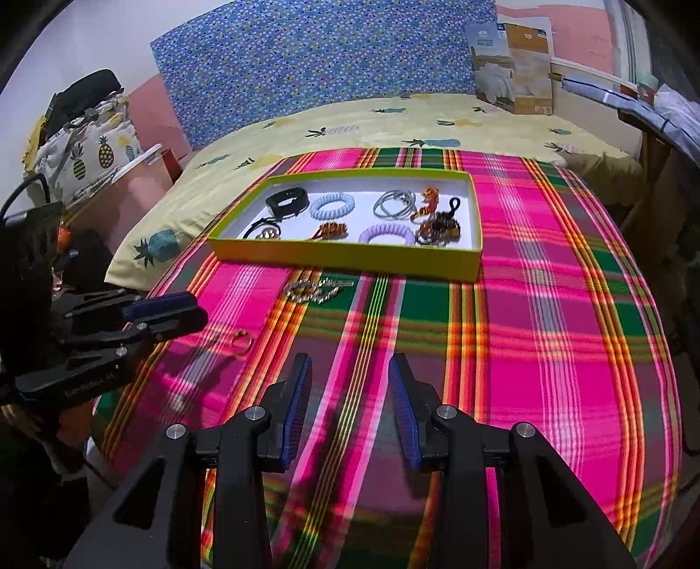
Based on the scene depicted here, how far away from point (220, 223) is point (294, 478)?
0.279 m

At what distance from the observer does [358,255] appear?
0.724ft

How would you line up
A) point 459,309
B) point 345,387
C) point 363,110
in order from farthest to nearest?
point 363,110, point 459,309, point 345,387

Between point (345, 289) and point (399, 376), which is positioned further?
point (345, 289)

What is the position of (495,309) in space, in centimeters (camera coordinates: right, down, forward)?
(11.3, 1.2, 18.5)

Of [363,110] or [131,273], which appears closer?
[131,273]

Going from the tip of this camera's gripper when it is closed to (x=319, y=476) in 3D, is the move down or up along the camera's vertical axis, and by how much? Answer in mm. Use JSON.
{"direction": "down", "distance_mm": 69}

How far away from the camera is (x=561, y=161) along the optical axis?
1.709 feet

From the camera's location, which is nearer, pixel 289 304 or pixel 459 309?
pixel 459 309

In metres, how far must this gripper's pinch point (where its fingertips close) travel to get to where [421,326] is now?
0.081

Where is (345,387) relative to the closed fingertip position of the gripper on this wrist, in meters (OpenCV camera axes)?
(-0.003, 0.025, 0.039)

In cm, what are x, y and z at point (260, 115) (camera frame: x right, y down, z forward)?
(-48.7, -98.1, 118.6)

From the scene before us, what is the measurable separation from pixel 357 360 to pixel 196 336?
5.96 inches

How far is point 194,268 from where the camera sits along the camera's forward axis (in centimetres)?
29.2

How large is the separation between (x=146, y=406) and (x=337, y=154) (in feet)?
1.591

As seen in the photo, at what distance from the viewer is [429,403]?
85mm

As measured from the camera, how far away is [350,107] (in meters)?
1.121

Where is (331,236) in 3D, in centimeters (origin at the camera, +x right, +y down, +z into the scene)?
(-1.8, -5.9, 27.4)

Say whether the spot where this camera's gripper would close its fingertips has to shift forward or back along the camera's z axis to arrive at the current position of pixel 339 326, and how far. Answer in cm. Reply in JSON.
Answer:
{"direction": "forward", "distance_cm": 7.4}

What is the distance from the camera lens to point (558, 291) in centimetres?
18.2

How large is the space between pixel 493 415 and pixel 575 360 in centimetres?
8.2

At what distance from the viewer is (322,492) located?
12.2 centimetres

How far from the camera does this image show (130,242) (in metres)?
0.594

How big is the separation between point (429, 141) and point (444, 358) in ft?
2.307

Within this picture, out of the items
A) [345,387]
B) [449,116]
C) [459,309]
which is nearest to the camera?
[345,387]

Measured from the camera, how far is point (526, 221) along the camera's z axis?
0.816ft

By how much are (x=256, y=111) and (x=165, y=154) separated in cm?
54.7
